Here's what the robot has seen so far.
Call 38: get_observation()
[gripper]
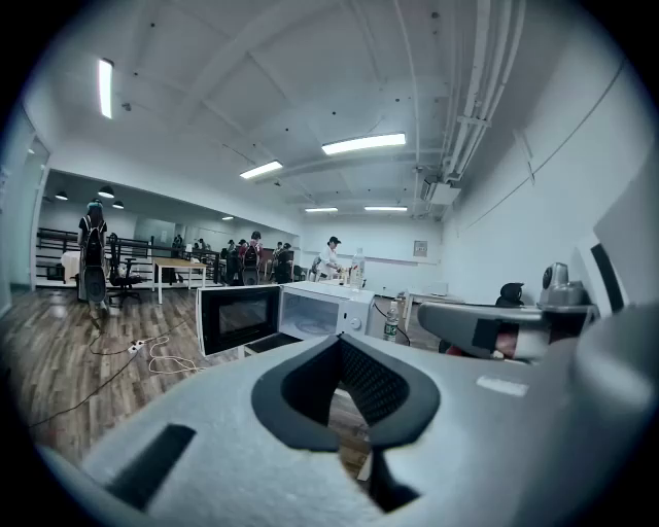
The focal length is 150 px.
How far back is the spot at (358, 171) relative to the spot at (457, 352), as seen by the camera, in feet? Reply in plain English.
11.6 ft.

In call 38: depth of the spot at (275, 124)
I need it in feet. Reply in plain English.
8.1 ft or so.

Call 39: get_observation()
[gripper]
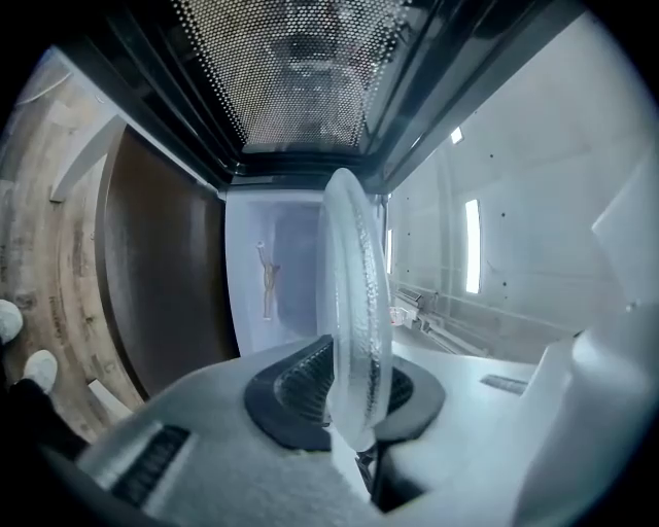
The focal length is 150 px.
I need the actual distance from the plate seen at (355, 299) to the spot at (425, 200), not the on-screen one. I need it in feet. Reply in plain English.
roughly 14.4 ft

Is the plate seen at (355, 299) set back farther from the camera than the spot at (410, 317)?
Nope

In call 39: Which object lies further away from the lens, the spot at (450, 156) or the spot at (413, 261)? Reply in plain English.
I'd go with the spot at (413, 261).

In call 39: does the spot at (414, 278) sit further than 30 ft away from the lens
Nope

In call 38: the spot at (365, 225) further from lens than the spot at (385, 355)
Yep

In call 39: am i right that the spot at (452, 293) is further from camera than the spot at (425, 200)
Nope

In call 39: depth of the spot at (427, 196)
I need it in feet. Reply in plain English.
I'd say 11.1 ft.

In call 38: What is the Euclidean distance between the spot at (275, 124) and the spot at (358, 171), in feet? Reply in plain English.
Somewhere around 7.3 ft.

